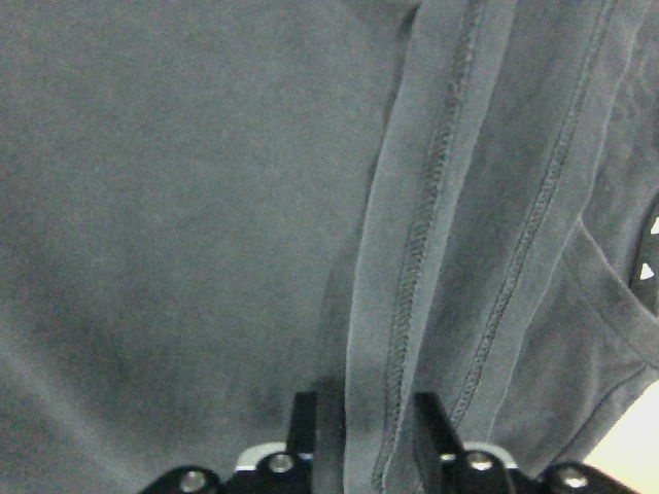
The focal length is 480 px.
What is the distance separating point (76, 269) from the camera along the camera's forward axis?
147 mm

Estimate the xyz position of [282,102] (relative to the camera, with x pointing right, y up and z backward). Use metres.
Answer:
(-0.016, 0.048, -0.158)

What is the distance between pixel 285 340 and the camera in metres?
0.165

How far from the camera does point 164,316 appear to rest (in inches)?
6.14

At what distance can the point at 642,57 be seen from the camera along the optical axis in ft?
0.654

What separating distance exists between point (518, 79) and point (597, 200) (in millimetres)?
61

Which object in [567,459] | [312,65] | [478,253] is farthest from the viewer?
[567,459]

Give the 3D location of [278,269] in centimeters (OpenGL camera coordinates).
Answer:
(-1.7, -0.8, -16.2)

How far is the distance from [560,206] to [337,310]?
0.099m

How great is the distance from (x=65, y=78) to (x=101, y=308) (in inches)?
2.77

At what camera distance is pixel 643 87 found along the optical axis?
0.200m

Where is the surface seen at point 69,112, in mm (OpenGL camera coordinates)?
(-78, 40, -142)

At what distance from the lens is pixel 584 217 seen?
0.646ft

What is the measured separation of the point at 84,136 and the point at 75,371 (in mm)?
73

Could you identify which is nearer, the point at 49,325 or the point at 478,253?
the point at 49,325

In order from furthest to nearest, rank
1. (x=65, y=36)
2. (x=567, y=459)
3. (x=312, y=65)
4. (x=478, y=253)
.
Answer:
(x=567, y=459)
(x=478, y=253)
(x=312, y=65)
(x=65, y=36)

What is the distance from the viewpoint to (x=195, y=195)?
0.505ft

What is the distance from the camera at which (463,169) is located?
17.5cm

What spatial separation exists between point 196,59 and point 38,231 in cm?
7.1

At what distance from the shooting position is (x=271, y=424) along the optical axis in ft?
0.546

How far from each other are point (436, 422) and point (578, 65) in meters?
0.149

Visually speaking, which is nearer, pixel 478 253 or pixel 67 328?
pixel 67 328

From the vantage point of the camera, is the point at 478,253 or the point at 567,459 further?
the point at 567,459
